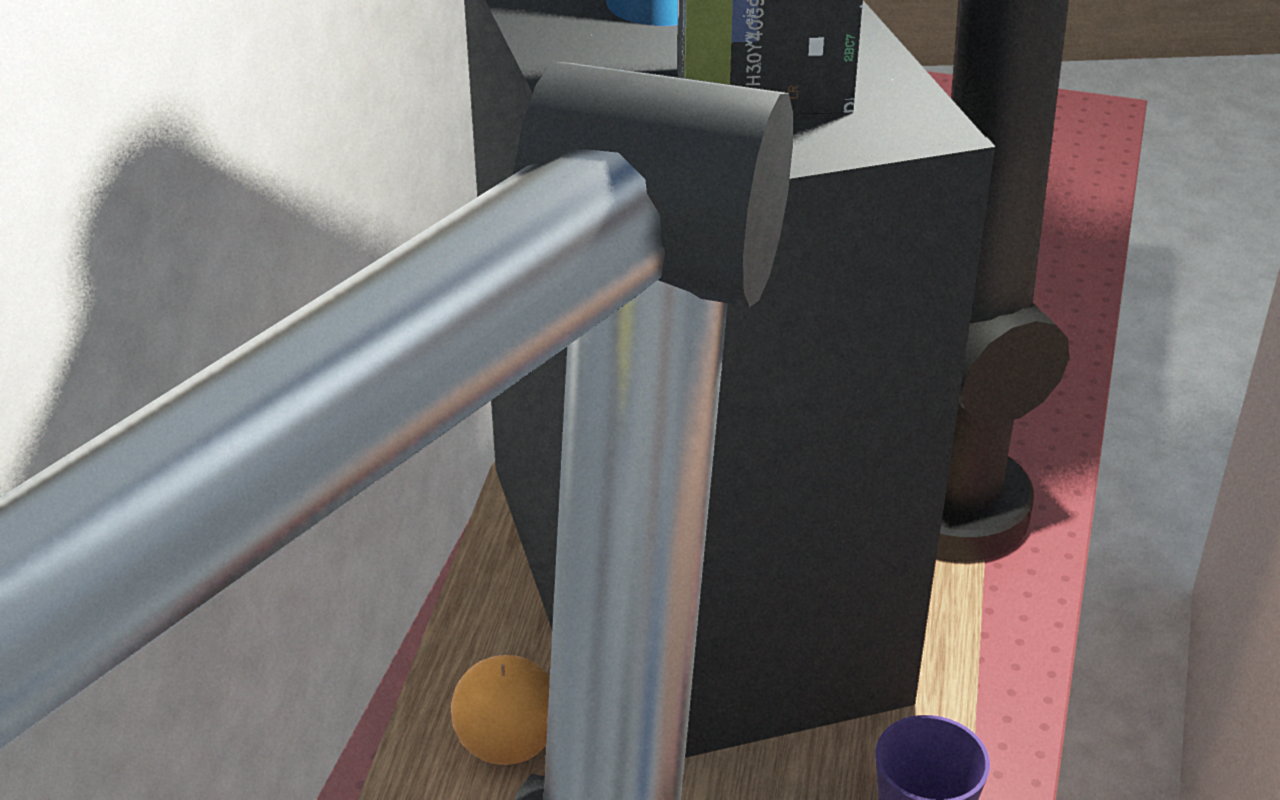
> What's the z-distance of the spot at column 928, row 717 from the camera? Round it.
48 inches
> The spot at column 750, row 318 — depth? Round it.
42 inches
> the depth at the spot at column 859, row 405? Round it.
45 inches
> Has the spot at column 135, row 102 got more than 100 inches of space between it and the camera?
no
